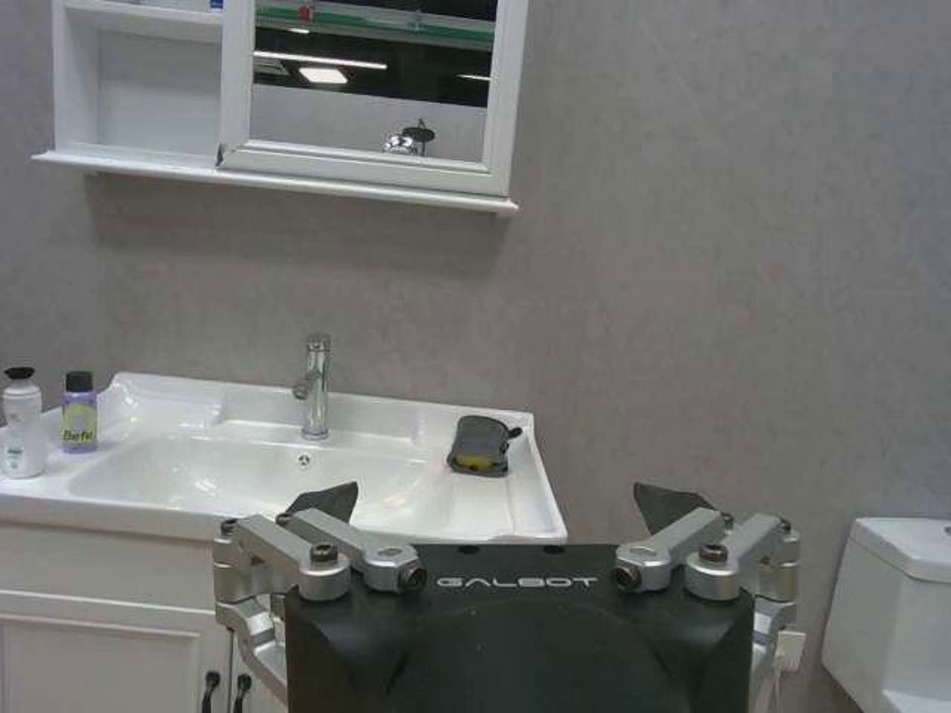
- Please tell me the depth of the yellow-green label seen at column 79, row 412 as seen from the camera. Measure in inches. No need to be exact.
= 34
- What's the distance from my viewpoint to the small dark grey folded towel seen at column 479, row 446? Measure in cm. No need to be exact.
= 98
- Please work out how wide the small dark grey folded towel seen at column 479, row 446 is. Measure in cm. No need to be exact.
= 9
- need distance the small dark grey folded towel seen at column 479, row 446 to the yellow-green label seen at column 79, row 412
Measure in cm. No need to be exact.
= 61
